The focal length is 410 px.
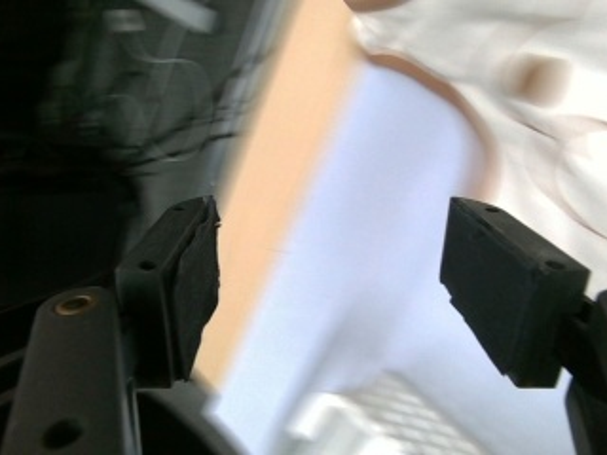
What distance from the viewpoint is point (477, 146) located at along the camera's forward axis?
9.99 inches

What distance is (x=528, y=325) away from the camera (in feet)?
0.240

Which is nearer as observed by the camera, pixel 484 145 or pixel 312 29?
pixel 484 145

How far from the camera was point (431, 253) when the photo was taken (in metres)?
0.278

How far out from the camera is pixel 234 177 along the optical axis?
375 millimetres

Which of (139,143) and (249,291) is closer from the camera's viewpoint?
(249,291)

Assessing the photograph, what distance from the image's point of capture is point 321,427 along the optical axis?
26.7 cm

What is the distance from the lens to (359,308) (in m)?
0.314

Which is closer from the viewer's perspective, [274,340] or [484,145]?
[484,145]

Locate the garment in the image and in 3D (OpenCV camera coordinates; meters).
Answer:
(564, 105), at (0.144, -0.068, 0.226)

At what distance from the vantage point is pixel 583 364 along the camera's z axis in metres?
0.067

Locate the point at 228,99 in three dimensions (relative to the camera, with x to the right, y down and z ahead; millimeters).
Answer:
(-209, -357, 1147)

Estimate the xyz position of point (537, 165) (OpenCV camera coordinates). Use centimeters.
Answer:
(13.5, -3.6, 23.7)

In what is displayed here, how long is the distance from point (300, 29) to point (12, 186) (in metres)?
1.002

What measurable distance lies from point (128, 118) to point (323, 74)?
1.274 m

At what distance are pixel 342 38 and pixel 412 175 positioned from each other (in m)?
0.113

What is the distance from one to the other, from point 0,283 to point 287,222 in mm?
984

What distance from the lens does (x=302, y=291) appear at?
1.125 ft
